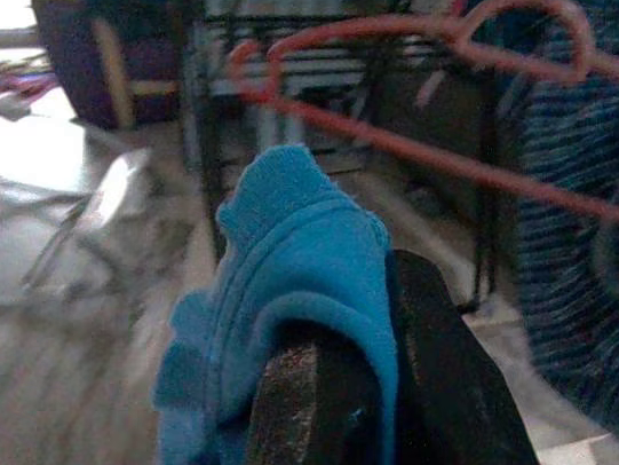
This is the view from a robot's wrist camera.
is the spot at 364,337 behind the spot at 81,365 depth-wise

Nope.

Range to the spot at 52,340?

Approx. 94.3cm.

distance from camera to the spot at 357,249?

Approx. 7.5cm.

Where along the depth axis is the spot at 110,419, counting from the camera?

Approx. 82.8cm.

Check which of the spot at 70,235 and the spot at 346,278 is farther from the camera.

The spot at 70,235.

